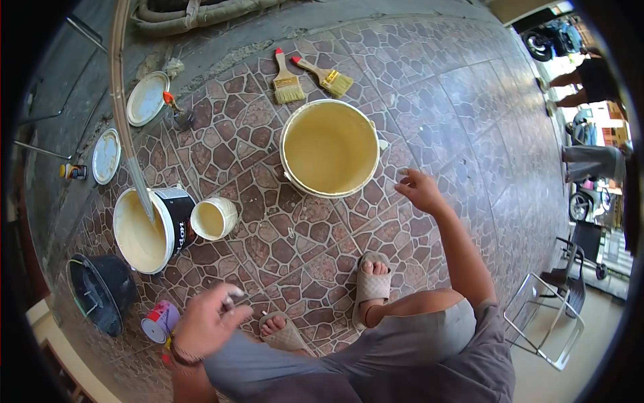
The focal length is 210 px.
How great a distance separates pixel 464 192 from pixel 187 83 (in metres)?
0.965

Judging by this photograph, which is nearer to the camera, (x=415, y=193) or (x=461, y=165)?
(x=415, y=193)

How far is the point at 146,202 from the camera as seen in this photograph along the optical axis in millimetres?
276

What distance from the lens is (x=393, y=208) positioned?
1.911 ft

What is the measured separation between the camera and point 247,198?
1.648 feet

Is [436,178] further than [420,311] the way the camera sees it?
Yes

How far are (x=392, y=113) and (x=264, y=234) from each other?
1.659 feet

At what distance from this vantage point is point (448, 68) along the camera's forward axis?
58.2cm

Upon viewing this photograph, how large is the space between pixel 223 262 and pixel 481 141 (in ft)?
3.325

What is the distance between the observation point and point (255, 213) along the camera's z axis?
509 mm

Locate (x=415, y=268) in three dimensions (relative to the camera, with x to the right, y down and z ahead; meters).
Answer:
(0.307, 0.215, 0.619)

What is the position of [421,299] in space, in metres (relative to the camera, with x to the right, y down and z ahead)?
(0.143, 0.140, 0.256)

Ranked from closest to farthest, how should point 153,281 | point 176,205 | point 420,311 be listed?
point 420,311, point 176,205, point 153,281

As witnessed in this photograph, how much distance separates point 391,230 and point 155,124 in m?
0.782

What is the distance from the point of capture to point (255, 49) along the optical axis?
44.4 centimetres

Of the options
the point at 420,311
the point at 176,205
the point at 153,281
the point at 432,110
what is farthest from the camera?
the point at 432,110

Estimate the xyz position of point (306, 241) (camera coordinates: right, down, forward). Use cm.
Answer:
(-4.5, 9.8, 54.2)

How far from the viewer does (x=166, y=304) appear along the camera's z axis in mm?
451

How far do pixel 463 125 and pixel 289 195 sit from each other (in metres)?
0.678

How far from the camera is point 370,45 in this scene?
521 mm

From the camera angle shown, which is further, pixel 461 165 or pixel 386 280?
pixel 461 165

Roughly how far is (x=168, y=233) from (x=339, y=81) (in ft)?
1.811

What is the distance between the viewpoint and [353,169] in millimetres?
496
